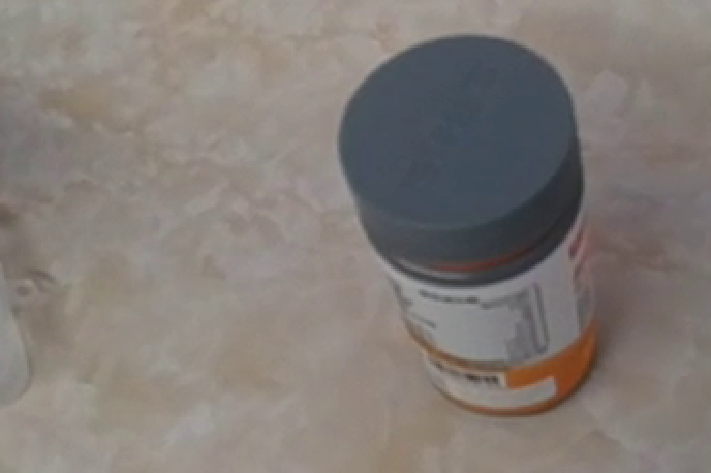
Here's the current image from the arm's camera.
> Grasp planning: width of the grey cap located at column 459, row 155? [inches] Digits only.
1.9
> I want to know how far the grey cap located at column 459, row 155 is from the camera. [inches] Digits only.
8.6
